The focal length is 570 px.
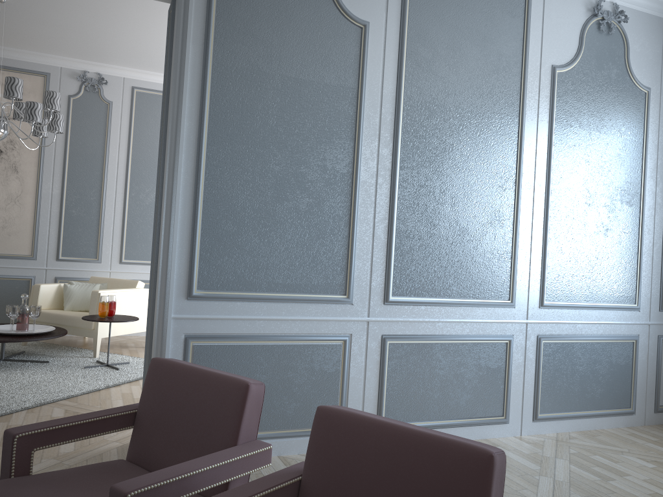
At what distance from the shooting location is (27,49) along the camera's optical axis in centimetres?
547

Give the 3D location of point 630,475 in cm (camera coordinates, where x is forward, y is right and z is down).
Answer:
(278, 145, 115)

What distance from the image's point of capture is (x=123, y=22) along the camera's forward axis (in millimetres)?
4635

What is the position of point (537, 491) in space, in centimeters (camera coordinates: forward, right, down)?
(252, 91, 111)

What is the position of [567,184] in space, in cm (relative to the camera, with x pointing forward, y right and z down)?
(345, 142, -33)

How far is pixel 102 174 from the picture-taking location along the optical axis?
230 inches

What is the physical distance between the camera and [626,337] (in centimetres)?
363

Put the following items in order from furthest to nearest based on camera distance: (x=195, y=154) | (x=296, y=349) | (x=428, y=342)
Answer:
(x=428, y=342) > (x=296, y=349) > (x=195, y=154)

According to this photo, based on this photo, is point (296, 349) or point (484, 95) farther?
point (484, 95)

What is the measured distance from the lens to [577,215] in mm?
3481

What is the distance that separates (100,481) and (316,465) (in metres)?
0.63

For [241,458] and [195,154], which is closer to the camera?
[241,458]

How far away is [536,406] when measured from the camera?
11.0ft

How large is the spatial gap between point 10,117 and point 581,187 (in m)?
5.11

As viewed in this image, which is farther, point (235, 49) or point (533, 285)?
point (533, 285)

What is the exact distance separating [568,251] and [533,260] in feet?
0.88

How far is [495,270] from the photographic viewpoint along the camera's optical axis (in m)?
3.25

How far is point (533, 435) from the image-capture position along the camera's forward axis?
335cm

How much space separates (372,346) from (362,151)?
3.29 ft

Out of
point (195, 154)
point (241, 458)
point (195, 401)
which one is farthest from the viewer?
point (195, 154)

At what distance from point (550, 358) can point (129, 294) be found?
3.51m

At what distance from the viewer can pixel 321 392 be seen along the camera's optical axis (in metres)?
2.84

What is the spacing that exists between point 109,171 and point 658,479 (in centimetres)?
527
